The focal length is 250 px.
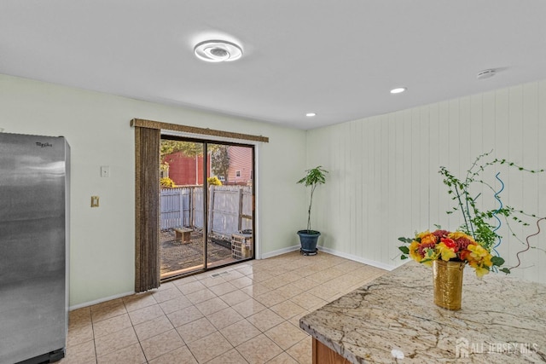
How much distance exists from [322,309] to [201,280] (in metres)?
2.69

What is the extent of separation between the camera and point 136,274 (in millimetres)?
3057

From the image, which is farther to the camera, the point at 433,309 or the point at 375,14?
the point at 375,14

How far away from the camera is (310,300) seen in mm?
2910

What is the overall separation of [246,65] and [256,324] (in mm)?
2427

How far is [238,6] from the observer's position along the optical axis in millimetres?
1448

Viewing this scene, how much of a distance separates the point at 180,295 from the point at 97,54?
8.63 ft

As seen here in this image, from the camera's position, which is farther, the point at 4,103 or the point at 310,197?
the point at 310,197

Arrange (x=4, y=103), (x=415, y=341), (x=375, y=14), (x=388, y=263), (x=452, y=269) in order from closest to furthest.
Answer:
(x=415, y=341), (x=452, y=269), (x=375, y=14), (x=4, y=103), (x=388, y=263)

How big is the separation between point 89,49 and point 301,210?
404 centimetres

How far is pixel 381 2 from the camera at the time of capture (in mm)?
1427

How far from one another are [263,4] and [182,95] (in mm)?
1825

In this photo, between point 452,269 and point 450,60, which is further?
point 450,60

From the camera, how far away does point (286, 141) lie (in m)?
4.77

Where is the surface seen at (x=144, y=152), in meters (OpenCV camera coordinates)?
(-1.58, -0.37, 3.09)

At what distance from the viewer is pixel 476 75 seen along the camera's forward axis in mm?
2406

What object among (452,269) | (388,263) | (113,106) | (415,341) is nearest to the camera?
(415,341)

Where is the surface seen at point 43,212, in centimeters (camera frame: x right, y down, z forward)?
(-175, 23, 191)

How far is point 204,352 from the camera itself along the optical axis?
2.06 meters

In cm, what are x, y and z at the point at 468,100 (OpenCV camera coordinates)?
(236, -99, 302)

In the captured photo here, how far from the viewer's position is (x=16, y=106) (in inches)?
94.5

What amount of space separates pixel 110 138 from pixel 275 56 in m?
2.17

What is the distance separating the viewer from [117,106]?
2.96m
